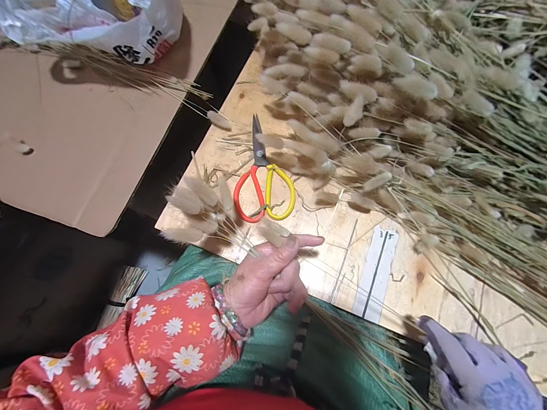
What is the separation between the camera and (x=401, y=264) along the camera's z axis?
1.187 feet

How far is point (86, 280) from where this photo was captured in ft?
2.48

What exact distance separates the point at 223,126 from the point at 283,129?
0.11 metres

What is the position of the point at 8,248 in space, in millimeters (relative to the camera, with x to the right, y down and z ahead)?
(-579, 94, 530)

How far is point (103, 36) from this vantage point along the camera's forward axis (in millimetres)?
368

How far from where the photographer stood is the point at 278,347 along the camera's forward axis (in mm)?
302

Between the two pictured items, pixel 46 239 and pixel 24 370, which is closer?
pixel 24 370

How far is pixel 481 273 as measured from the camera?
35.2 centimetres

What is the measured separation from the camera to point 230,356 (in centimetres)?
26.1

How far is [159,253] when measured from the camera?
0.96 meters

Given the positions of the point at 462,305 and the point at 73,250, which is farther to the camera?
the point at 73,250

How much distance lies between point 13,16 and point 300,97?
0.49 m

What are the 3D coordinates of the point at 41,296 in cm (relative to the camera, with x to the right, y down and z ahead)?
(-62.1, 24.5, 64.8)

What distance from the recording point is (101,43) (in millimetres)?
389

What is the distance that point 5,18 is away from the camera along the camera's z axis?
1.270ft

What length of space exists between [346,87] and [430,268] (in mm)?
290

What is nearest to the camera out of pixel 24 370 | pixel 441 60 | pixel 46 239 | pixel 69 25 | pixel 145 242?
pixel 24 370

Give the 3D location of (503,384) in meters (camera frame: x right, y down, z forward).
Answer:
(0.205, 0.160, 0.216)

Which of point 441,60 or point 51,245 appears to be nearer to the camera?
point 441,60

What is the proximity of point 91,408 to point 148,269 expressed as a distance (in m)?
0.80

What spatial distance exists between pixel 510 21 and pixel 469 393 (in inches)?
18.94

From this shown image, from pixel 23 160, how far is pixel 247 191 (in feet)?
1.35

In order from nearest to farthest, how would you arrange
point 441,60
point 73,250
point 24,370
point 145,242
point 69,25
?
point 24,370
point 441,60
point 69,25
point 73,250
point 145,242
